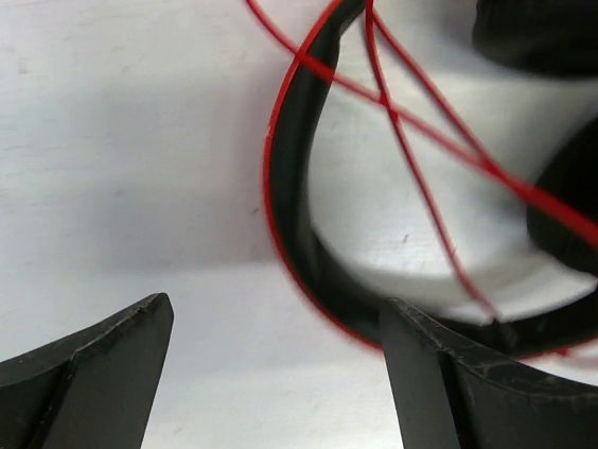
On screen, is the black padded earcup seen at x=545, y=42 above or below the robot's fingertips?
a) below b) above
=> b) above
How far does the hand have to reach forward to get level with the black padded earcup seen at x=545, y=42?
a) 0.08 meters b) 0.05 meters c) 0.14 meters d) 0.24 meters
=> a) 0.08 meters
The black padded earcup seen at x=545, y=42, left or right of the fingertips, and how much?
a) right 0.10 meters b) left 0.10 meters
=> a) right 0.10 meters
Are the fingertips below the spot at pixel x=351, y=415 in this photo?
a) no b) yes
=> a) no
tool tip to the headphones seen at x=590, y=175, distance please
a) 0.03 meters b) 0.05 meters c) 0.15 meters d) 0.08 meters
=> c) 0.15 meters
